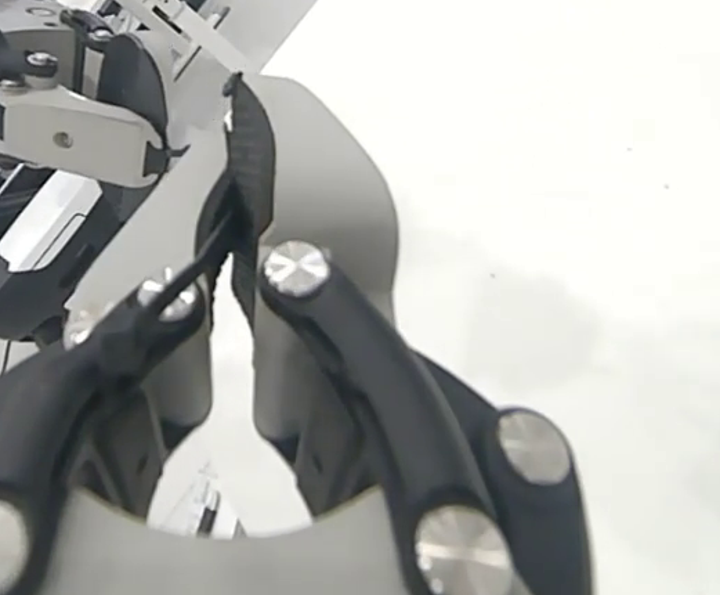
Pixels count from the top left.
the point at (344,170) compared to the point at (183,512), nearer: the point at (344,170)
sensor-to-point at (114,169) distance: 20 cm
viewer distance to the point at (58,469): 7 cm
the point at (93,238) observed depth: 167 cm
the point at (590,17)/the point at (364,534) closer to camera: the point at (364,534)
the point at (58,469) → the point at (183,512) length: 38 cm
